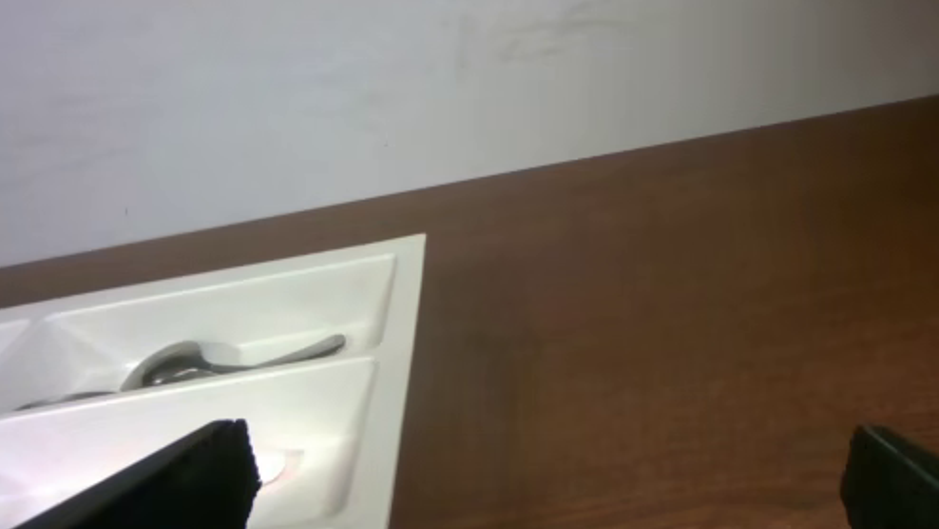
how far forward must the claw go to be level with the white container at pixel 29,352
Roughly 24.8 cm ahead of the tips.
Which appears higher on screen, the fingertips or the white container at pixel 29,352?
The white container at pixel 29,352 is higher in the picture.
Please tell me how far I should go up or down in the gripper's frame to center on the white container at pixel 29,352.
Move 16.6 cm down.
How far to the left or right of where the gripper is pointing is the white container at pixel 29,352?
It comes to 33.1 cm left.
